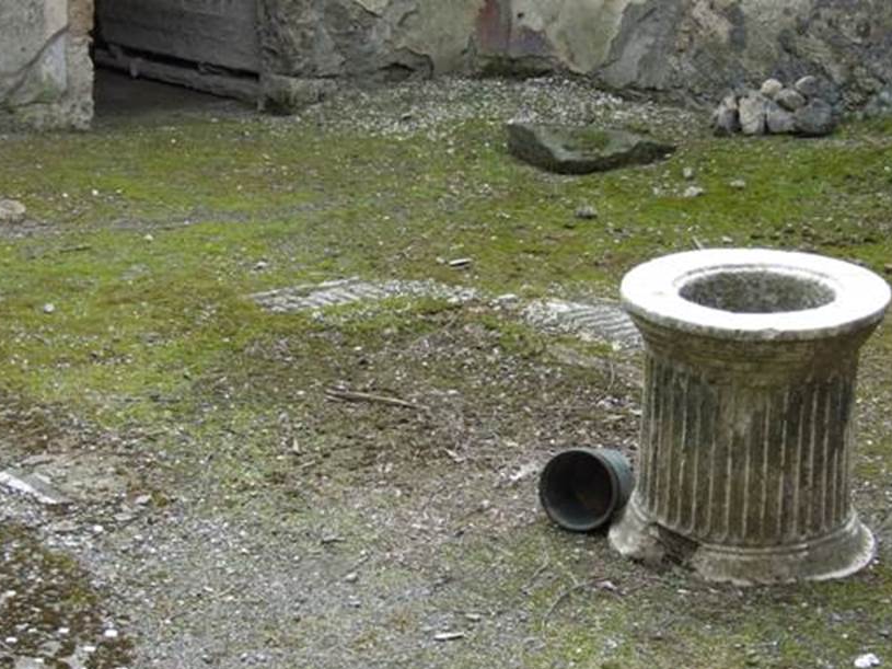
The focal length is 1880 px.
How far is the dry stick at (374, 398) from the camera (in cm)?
690.6
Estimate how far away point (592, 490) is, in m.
5.922
